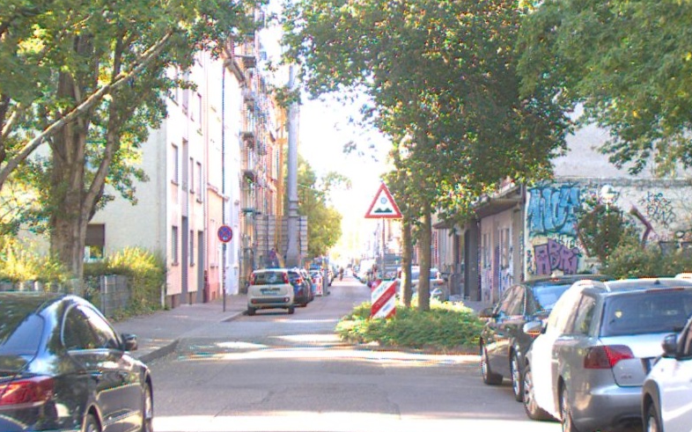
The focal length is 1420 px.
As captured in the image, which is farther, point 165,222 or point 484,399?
point 165,222

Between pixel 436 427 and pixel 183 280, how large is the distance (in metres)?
39.1

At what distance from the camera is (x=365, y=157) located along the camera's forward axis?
112 ft

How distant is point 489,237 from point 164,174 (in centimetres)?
1610

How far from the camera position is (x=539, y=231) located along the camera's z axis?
153 feet

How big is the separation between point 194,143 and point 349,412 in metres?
42.4

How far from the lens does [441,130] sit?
95.9 feet

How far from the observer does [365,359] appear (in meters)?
24.4

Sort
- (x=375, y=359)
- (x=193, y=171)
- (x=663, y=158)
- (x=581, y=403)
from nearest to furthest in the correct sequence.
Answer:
(x=581, y=403)
(x=375, y=359)
(x=663, y=158)
(x=193, y=171)

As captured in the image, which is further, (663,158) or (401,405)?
(663,158)

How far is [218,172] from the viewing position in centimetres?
6829

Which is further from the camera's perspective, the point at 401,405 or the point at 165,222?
the point at 165,222

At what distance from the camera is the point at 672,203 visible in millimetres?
46556

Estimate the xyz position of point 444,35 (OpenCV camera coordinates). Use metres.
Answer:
(1.95, -3.40, 28.19)

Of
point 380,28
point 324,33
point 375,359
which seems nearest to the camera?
point 375,359

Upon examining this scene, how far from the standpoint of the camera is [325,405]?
1630cm

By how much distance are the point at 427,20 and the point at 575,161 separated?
775 inches

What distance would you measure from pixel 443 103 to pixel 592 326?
1968cm

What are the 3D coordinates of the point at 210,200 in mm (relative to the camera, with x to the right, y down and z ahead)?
(-5893, -659, 62436)

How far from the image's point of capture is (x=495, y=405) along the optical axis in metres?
16.6

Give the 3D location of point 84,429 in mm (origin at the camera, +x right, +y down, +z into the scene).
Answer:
(-1603, 1249, 8712)

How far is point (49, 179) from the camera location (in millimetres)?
39026

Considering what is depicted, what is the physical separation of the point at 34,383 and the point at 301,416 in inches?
272
